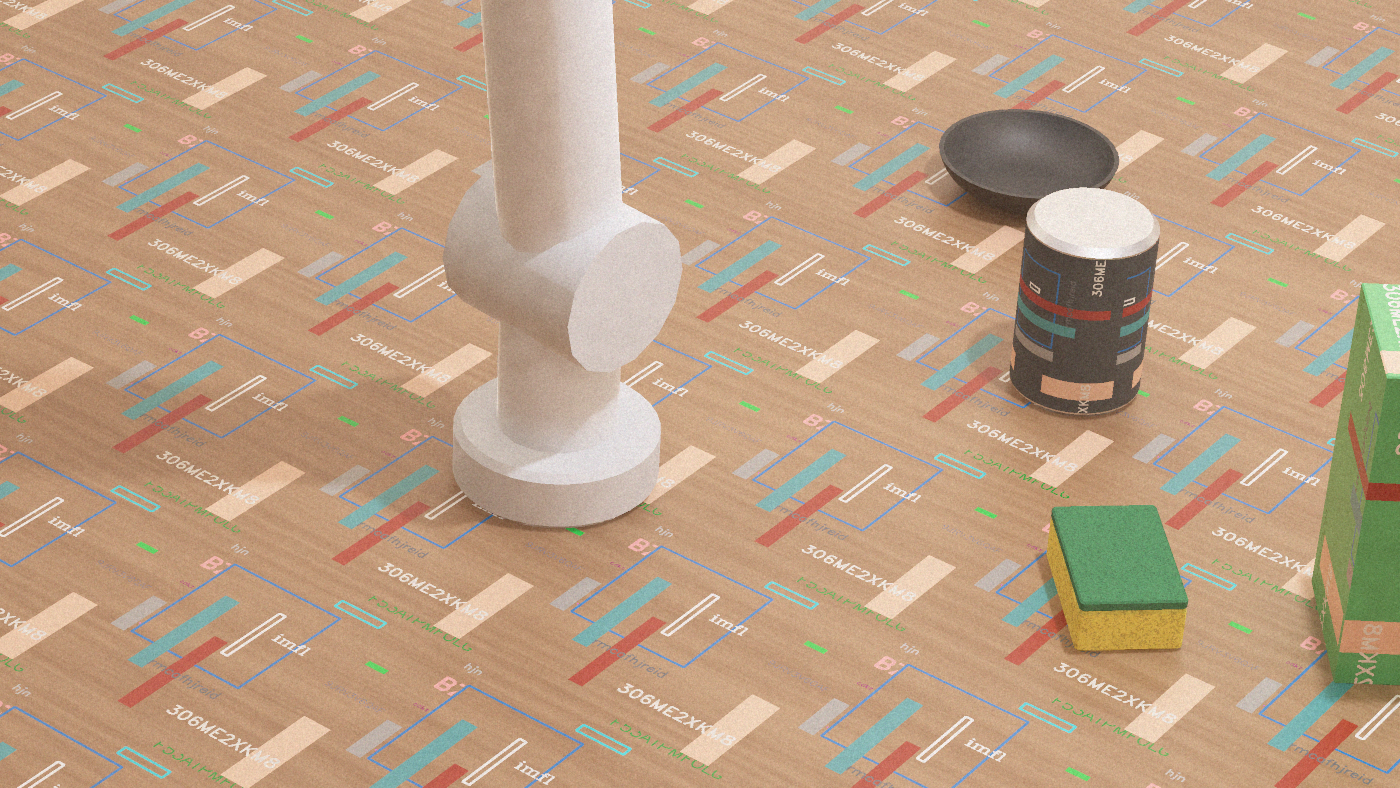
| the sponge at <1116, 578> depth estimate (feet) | 6 |
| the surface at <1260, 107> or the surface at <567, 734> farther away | surface at <1260, 107> |
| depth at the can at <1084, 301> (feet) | 7 |
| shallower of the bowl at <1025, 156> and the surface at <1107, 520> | surface at <1107, 520> |
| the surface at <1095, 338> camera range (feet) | 7 |
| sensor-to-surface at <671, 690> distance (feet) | 6 |
